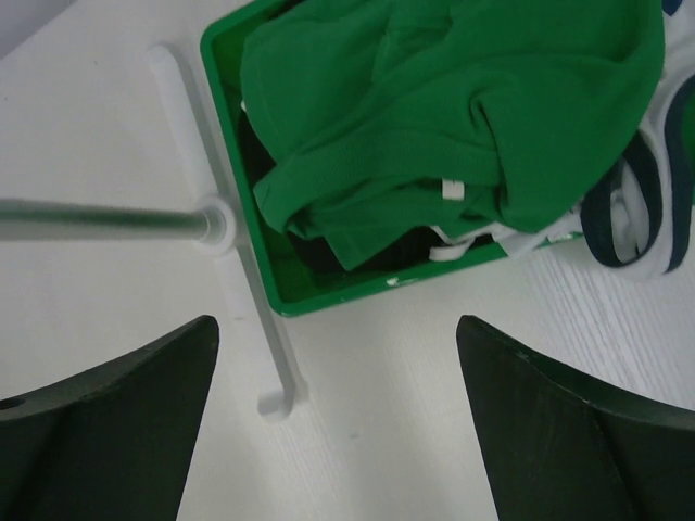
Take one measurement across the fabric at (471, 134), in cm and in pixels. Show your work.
Real size ~ 21.2 cm
Edges: (258, 134), (631, 134)
Size in pixels = 631 - 258 = 373 px
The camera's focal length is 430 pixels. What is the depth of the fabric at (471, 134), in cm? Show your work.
Depth = focal length * real size / size in pixels = 430 * 21.2 / 373 = 24.4 cm
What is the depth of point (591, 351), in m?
0.321
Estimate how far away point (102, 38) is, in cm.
45.1
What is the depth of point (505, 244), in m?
0.273
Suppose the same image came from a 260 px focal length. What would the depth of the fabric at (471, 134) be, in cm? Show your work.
Depth = focal length * real size / size in pixels = 260 * 21.2 / 373 = 14.8 cm
